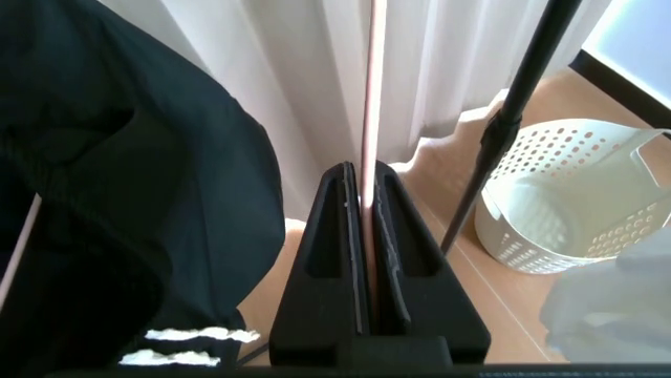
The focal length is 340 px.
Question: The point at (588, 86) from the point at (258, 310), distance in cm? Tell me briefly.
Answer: Roughly 146 cm.

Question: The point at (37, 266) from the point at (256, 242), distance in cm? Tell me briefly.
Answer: Roughly 22 cm.

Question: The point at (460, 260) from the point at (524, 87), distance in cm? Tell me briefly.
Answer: Roughly 88 cm.

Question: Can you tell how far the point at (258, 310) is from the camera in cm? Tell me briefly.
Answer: Roughly 112 cm.

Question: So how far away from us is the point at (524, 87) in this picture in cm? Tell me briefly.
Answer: The camera is 30 cm from the point at (524, 87).

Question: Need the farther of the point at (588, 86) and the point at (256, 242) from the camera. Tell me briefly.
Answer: The point at (588, 86) lies farther out.

